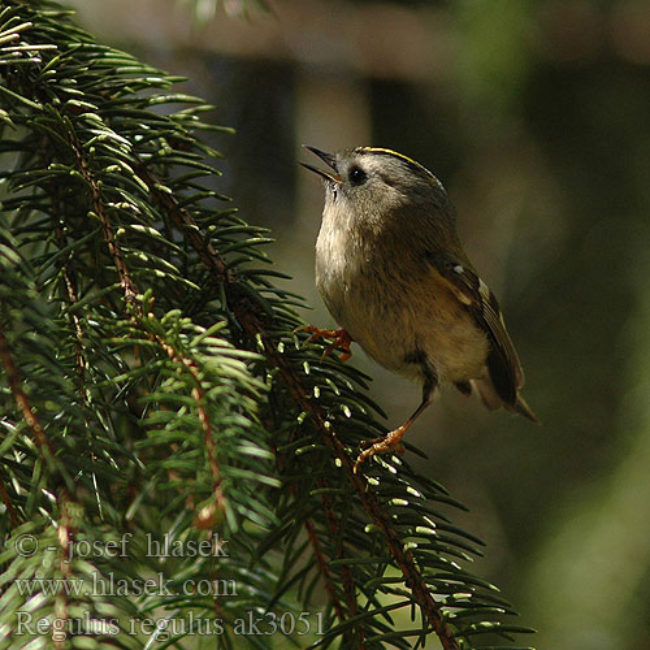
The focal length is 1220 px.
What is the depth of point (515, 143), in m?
0.38
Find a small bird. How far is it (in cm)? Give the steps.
Position in the image: (408, 285)
Edge pixels: (338, 152), (538, 423)
Apparent span = √((538 - 338)² + (423 - 152)²) = 337 px
Actual span ≈ 7.5 cm
Depth = focal length × actual span / apparent span = 1220 × 7.5 / 337 = 27.2 cm
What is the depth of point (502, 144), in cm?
37.7
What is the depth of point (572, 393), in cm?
35.1
